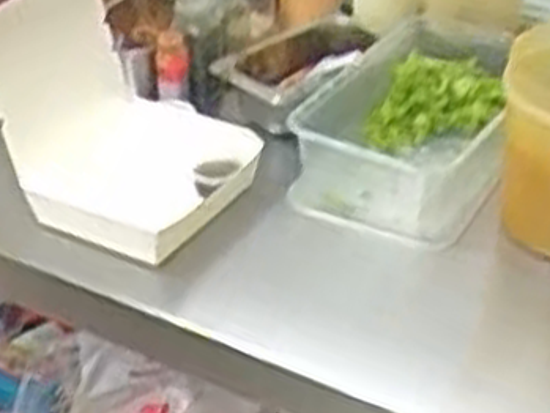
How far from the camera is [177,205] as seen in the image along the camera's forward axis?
43.48 inches

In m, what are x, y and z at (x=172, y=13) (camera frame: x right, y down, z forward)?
(-0.099, -0.187, 1.186)

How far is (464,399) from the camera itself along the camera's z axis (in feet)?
3.782

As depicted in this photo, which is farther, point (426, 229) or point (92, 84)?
point (92, 84)

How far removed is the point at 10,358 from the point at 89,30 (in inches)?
20.31

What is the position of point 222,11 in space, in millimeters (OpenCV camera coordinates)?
(-48, -181, 1144)

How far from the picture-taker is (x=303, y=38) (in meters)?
1.181

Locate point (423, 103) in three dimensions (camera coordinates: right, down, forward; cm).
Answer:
(12.7, -8.9, 107.9)

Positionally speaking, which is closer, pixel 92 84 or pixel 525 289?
pixel 525 289

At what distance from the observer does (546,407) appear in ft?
3.705

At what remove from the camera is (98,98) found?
1.159m

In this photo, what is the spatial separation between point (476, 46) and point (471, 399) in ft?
1.059

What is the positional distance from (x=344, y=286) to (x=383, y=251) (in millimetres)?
93

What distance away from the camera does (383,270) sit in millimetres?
1069

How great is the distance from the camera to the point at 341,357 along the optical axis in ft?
3.971

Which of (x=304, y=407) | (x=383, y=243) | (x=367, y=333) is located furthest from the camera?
(x=367, y=333)

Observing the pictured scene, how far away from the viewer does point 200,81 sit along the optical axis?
1.152 meters

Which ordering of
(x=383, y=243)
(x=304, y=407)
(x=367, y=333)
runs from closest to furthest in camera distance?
(x=304, y=407) < (x=383, y=243) < (x=367, y=333)

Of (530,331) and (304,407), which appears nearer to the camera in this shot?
(304,407)

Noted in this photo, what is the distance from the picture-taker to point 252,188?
3.620ft

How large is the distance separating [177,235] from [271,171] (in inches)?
7.68

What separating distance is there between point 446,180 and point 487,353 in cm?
19.1

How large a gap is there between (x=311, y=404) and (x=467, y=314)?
20.3 centimetres
